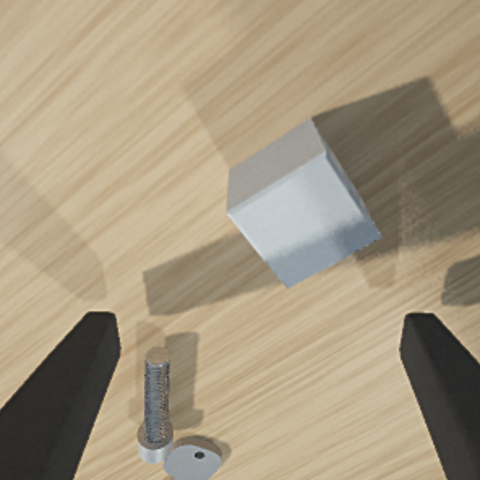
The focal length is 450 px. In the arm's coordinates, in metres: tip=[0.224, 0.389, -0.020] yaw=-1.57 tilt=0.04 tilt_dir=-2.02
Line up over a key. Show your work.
Key: at (188, 464)
Where the gripper would land: (258, 303)
Offset right in the image ≈ -0.026 m
Offset up in the image ≈ -0.072 m
Image right, in the arm's axes = (cos(yaw), sin(yaw)) = (cos(-1.57), sin(-1.57)) = (0.001, -1.000)
Image up, in the arm's axes = (-sin(yaw), cos(yaw)) = (1.000, 0.001)
Move = offset right × image right + offset up × image up = -0.026 × (0.001, -1.000) + (-0.072) × (1.000, 0.001) = (-0.072, 0.026) m
New position = tip + move = (0.224, 0.389) + (-0.072, 0.026) = (0.152, 0.415) m
Distance to move = √((-0.072)² + 0.026²) = 0.077 m
Lined up already (within 0.02 m)? 0.077 ≥ 0.02, so no
